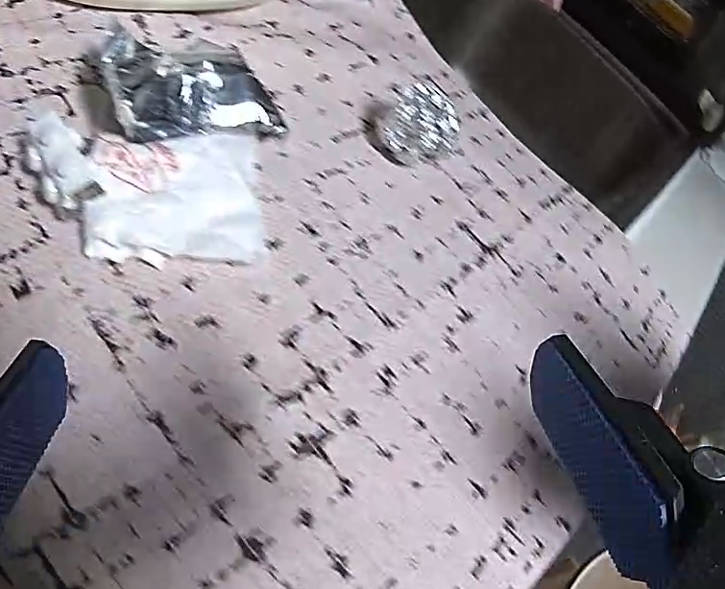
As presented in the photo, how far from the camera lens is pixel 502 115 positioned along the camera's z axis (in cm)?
69.2

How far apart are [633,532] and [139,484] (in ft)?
0.498

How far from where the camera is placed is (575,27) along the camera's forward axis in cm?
61.9

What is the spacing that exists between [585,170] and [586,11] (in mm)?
193

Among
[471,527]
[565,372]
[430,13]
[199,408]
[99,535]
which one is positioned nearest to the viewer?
[565,372]

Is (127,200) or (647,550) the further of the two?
(127,200)

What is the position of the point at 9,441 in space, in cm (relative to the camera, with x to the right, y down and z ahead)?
(-5.8, 2.8, 8.5)

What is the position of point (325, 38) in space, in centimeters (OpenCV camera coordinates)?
(-2.3, -16.5, 35.8)

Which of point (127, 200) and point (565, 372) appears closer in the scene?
point (565, 372)

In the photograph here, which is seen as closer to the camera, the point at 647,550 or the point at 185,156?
the point at 647,550

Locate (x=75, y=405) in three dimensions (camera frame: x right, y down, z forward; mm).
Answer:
(-95, 41, 182)

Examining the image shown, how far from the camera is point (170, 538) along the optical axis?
0.174 metres

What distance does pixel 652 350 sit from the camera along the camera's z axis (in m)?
0.334

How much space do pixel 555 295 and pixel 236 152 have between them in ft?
0.623

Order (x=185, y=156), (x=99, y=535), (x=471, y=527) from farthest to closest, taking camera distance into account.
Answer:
1. (x=185, y=156)
2. (x=471, y=527)
3. (x=99, y=535)

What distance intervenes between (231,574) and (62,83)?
0.232m

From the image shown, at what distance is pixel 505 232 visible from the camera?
13.11 inches

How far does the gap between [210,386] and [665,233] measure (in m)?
0.377

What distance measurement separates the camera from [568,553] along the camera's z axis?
9.53 inches

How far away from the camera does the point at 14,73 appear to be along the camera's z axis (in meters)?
0.238

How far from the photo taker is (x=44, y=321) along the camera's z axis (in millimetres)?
190

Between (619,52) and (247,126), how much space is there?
0.525m

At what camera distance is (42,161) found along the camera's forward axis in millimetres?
202
